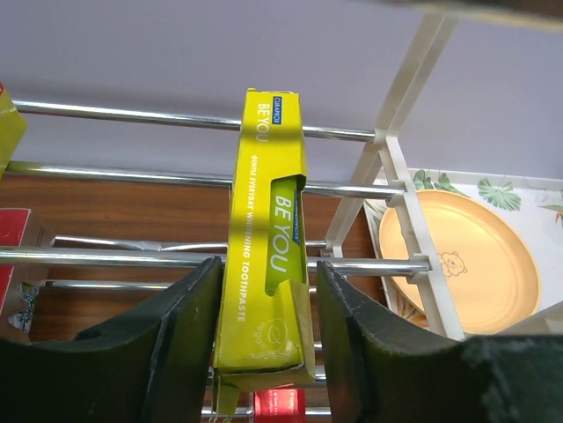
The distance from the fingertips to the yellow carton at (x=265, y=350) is 3.5 centimeters.
